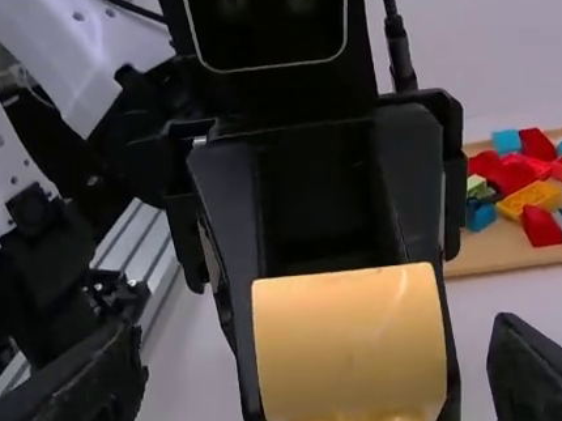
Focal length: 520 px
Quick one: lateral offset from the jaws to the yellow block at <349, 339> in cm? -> Looks like 0.6 cm right.
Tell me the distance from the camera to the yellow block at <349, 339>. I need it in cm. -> Close to 9.0 cm.
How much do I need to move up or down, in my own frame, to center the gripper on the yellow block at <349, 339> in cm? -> That's 0.5 cm up, gripper frame.
